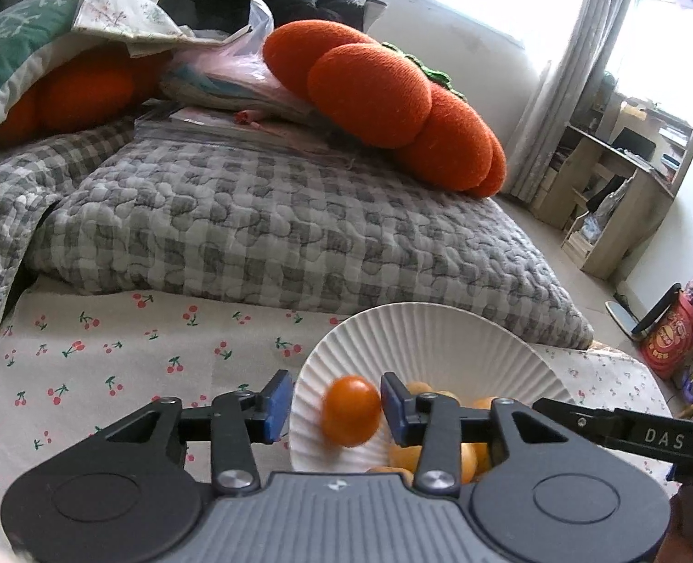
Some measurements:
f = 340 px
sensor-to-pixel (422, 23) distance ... 1637 millimetres
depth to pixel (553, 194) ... 1947 millimetres
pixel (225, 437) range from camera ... 73 millimetres
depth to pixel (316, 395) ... 170 millimetres
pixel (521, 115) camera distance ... 1930 millimetres
